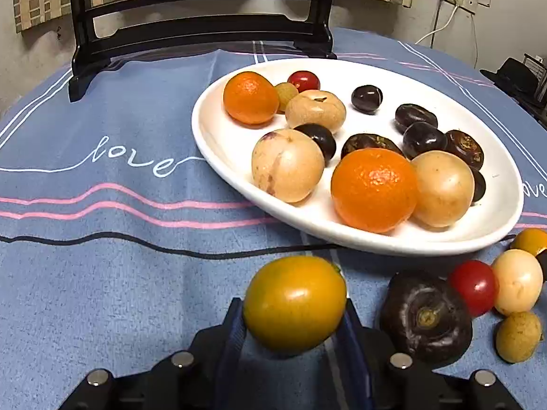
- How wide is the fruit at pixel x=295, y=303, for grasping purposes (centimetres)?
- Just about 3.7 centimetres.
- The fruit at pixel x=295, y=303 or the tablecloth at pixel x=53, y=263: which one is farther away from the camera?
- It's the tablecloth.
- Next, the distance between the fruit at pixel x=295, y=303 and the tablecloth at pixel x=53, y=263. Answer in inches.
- My estimate is 5.2 inches.
